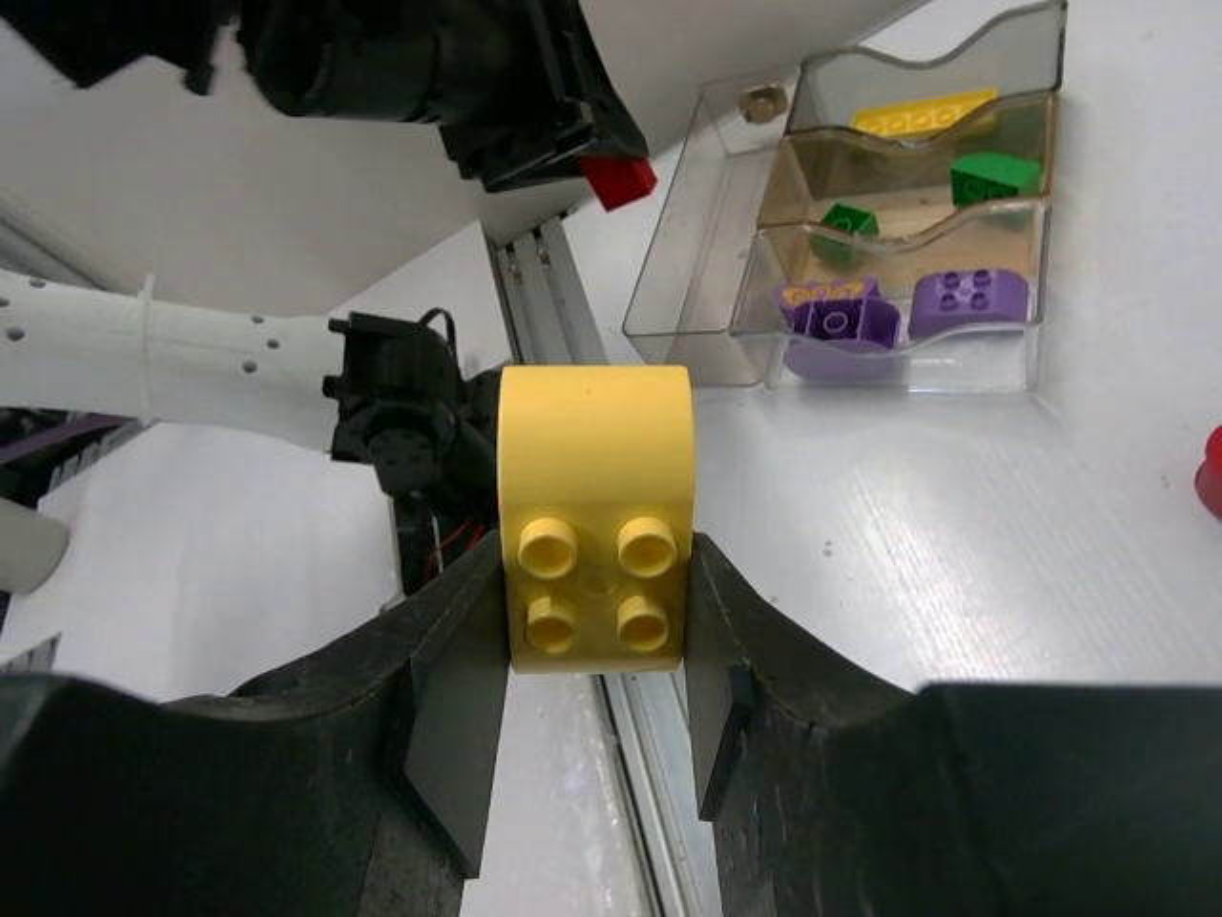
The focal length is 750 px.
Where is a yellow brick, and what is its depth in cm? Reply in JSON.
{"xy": [596, 440], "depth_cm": 11.9}
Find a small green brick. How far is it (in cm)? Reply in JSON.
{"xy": [982, 176], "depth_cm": 44.0}
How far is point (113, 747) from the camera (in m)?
0.038
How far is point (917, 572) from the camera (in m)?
0.381
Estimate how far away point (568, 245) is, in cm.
65.9
